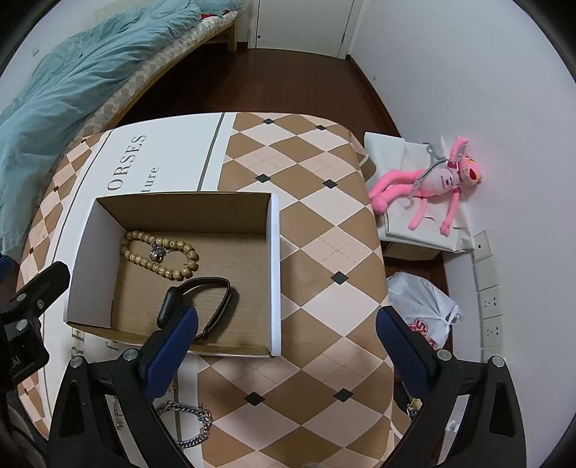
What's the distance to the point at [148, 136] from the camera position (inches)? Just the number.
10.9

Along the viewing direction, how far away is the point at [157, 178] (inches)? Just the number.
9.7

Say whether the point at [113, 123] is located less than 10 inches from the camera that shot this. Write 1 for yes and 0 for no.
0

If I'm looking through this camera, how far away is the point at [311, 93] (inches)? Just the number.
44.7

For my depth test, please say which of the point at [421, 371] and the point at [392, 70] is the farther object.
point at [392, 70]

